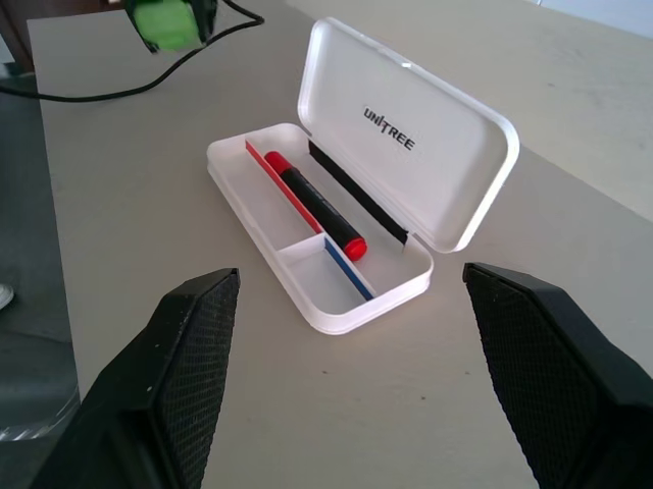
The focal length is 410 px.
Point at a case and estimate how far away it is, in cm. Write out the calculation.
Pixel: (430, 153)
Edge pixels: (273, 269), (439, 78)
Size in pixels = √((439 - 273)² + (269 - 78)²) = 253 px
Real size ≈ 14.6 cm
Distance from the camera = focal length × real size / size in pixels = 410 × 14.6 / 253 = 23.7 cm
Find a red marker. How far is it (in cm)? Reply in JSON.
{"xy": [345, 236], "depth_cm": 25.8}
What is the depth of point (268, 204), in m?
0.299
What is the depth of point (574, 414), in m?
0.062
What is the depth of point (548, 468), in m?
0.068
